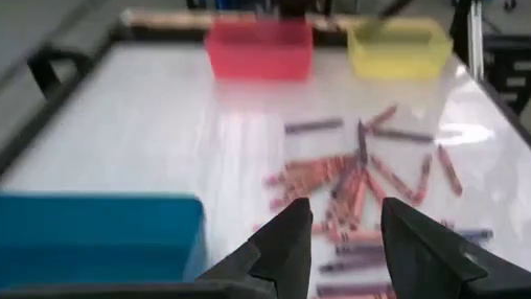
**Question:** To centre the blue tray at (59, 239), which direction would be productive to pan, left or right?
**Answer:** left

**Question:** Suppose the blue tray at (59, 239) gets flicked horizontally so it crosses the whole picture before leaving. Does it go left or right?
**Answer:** right

